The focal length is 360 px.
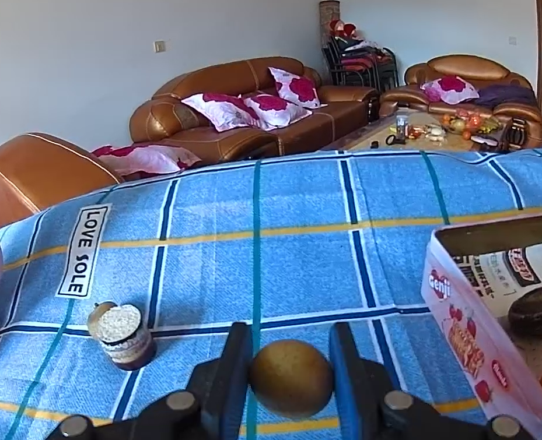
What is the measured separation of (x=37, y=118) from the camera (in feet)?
5.788

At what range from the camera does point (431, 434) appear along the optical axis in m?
0.060

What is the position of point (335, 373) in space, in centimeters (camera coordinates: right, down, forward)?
(1.9, 4.6, 10.0)

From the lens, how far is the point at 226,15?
2788 mm

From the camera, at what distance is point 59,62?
1.792m

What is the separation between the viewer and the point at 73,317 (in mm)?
248

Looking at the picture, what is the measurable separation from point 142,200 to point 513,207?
1.107 ft

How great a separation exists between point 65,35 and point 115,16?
40.6 centimetres

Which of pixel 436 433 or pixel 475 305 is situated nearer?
pixel 436 433

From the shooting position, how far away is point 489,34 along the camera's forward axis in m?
3.006

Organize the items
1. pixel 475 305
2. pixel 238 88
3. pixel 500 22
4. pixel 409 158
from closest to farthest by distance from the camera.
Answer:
pixel 475 305 → pixel 409 158 → pixel 238 88 → pixel 500 22

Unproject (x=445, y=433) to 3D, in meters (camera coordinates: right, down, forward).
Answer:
(0.037, 0.045, 0.060)

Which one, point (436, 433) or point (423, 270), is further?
point (423, 270)

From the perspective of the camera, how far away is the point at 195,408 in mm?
73

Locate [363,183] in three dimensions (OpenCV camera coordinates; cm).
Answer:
(7.9, -3.1, 29.6)

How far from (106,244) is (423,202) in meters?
0.273

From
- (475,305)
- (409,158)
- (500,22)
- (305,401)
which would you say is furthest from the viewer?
(500,22)

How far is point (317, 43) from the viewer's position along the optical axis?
153.86 inches

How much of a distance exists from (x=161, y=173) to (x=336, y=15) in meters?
3.694

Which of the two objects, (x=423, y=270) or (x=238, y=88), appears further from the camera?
(x=238, y=88)

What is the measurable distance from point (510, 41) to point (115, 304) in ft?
14.165

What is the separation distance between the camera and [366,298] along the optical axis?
0.233 metres

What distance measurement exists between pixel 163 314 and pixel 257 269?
0.255 ft
